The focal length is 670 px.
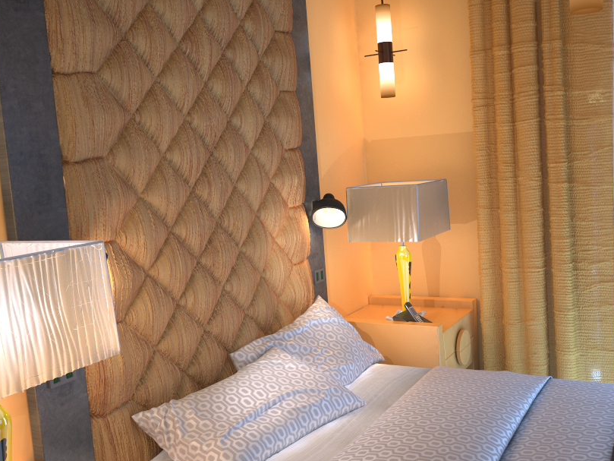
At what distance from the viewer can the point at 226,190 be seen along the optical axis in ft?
9.64

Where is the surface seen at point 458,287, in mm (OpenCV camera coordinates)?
(936, 351, 4119)

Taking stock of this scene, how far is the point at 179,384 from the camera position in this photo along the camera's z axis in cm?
269

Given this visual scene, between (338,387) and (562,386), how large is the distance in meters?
0.98

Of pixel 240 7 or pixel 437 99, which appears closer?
pixel 240 7

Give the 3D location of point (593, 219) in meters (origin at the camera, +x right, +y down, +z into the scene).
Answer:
(1.52, -0.06, 3.53)

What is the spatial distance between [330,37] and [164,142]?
5.56 feet

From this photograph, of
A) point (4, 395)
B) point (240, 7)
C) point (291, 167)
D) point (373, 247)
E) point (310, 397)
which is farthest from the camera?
point (373, 247)

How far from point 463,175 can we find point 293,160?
3.85 feet

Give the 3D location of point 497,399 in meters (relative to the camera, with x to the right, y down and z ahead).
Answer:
(0.75, 0.67, 2.63)

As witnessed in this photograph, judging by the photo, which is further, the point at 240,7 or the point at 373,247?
the point at 373,247

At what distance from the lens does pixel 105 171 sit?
2369 mm

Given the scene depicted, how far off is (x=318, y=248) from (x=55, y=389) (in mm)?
1770

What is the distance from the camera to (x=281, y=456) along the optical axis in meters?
2.46

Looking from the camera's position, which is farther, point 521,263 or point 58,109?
point 521,263

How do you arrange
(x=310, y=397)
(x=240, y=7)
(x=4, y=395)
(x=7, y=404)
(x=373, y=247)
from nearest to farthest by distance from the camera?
(x=4, y=395) → (x=7, y=404) → (x=310, y=397) → (x=240, y=7) → (x=373, y=247)

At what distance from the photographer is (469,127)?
13.0 feet

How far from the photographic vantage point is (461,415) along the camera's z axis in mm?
2467

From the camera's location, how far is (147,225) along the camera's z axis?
2.53 m

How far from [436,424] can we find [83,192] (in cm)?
147

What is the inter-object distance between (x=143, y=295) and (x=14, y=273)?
104 centimetres

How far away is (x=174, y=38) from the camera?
2712mm

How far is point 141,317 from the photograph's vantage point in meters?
2.51
